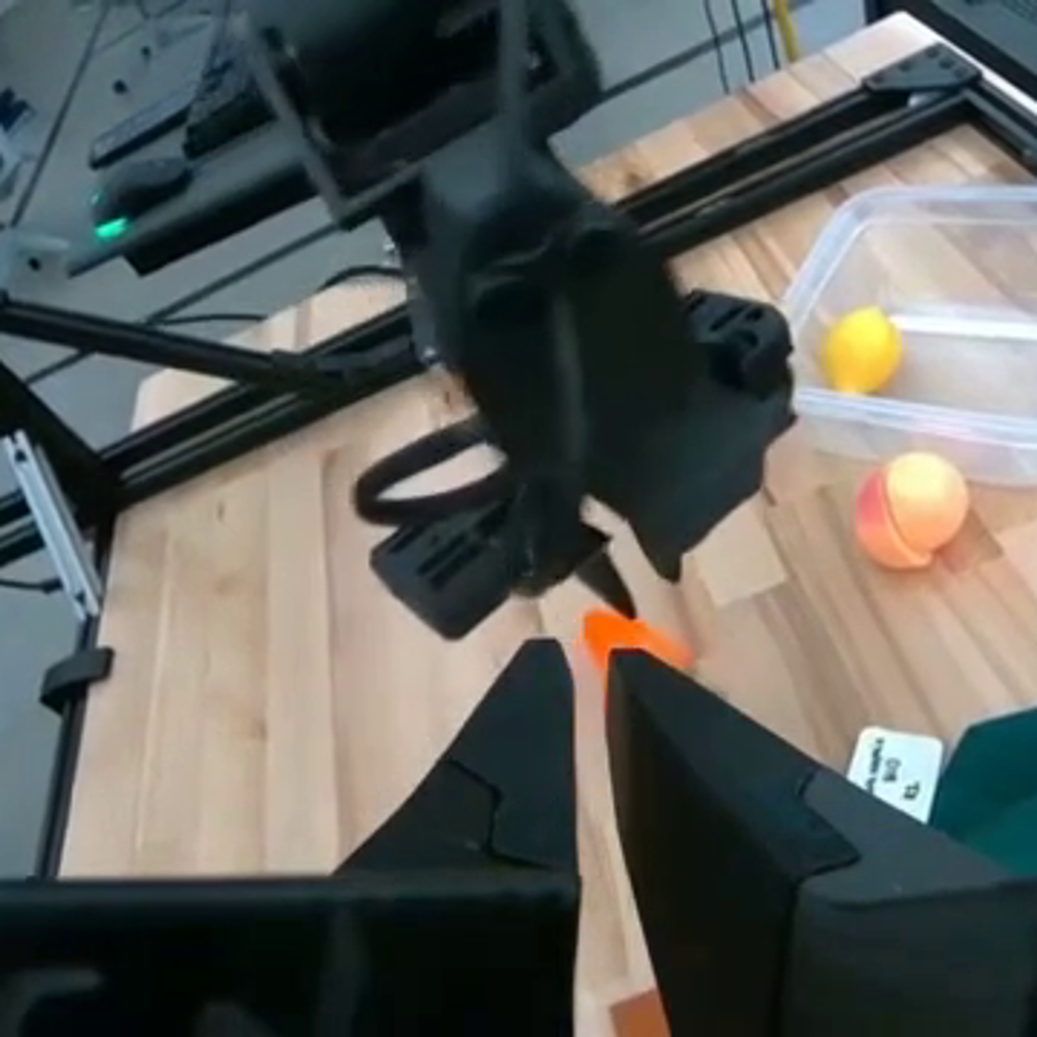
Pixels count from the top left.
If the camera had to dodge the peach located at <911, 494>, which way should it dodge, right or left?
Left.

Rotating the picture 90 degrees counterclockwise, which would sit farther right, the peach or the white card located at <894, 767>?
The white card.

